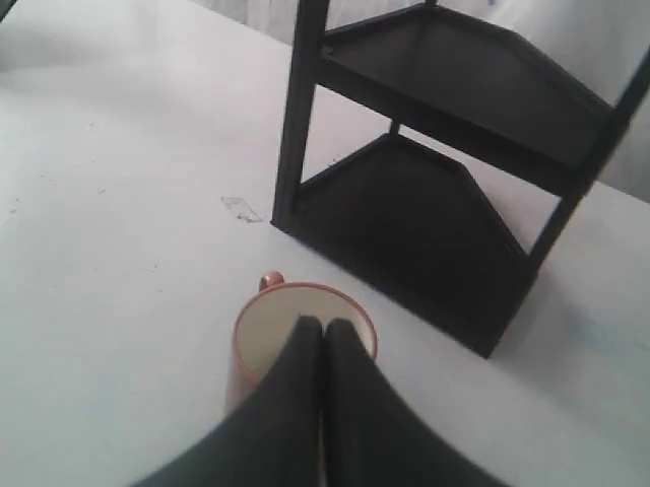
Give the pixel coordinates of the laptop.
no laptop in view
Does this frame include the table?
yes
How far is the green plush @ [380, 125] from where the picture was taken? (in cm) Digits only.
not found
